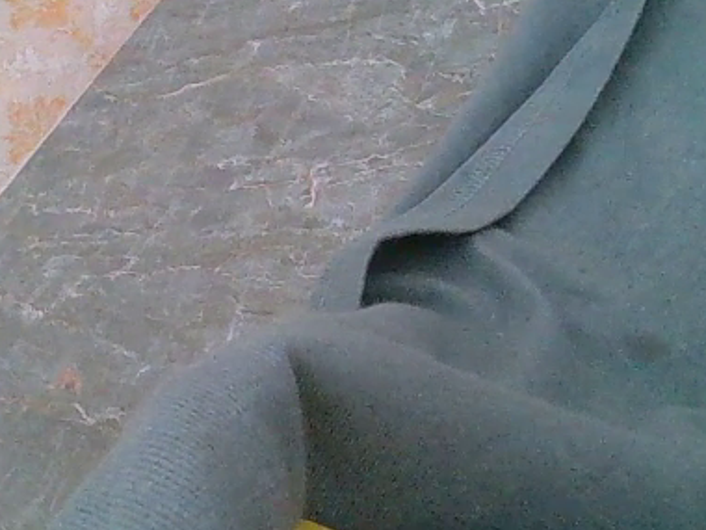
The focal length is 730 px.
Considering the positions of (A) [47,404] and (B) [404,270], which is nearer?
(B) [404,270]

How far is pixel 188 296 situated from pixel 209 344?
3.0 cm

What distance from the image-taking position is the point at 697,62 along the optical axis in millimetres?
254

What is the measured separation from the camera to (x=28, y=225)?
39.4cm

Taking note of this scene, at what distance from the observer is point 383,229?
0.242 metres

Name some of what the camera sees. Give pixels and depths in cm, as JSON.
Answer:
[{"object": "shirt", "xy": [593, 307], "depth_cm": 22.0}]

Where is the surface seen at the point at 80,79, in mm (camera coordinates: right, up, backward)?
(-204, 140, -527)

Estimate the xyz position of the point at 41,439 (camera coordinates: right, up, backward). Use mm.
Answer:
(-135, -76, -299)

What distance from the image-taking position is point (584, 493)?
0.470 ft

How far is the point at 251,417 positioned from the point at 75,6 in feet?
1.676

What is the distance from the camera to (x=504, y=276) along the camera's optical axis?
225 millimetres

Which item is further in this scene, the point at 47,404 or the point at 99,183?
the point at 99,183

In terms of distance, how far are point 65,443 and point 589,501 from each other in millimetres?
223

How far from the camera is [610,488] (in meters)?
0.147

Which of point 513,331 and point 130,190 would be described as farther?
point 130,190

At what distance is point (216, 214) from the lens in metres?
0.324

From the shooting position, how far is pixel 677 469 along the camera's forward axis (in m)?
0.164

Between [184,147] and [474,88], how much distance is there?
0.150 metres
